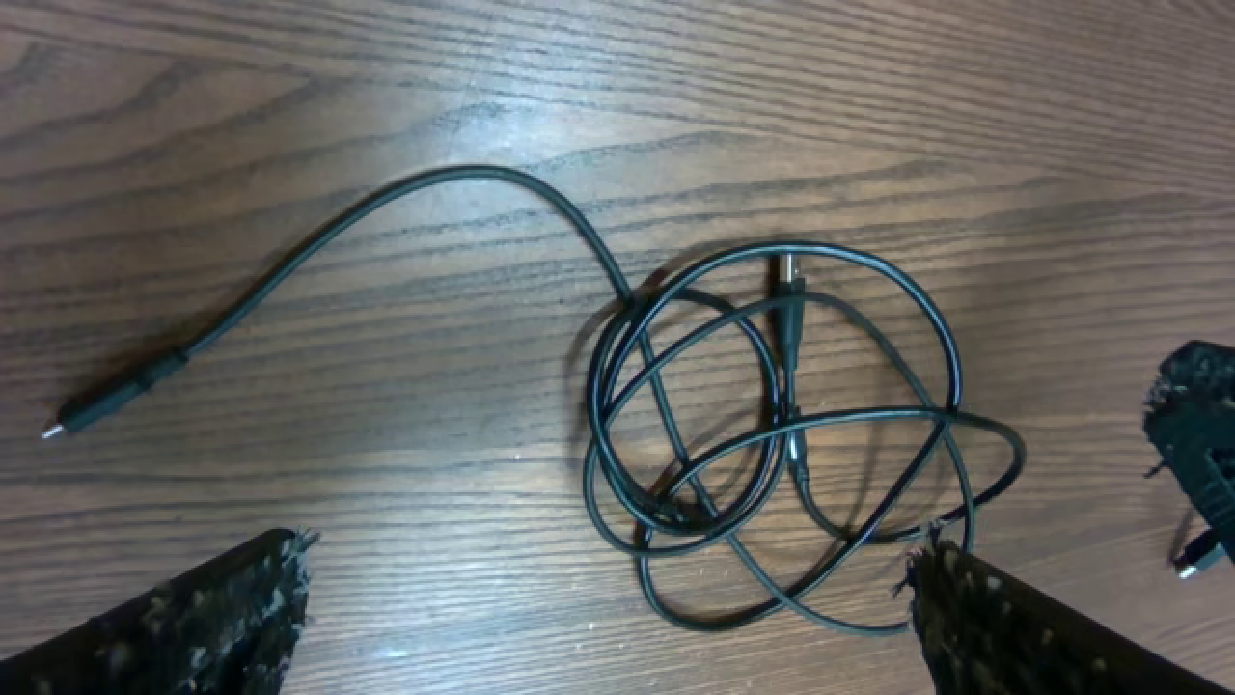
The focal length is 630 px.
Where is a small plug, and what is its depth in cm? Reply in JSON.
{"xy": [105, 398], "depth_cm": 18.2}
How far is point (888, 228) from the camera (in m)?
0.264
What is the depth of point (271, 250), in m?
0.190
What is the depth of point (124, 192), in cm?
17.4
